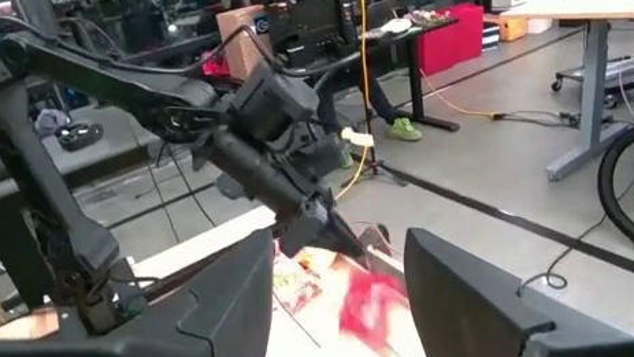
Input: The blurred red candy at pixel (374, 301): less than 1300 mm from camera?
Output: Yep.
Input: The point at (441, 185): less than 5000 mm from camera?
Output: Yep.
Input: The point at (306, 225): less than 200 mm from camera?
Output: Nope.
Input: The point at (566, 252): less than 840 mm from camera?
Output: Nope.
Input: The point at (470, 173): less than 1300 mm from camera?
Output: Nope.
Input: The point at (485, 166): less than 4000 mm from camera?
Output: Yep.
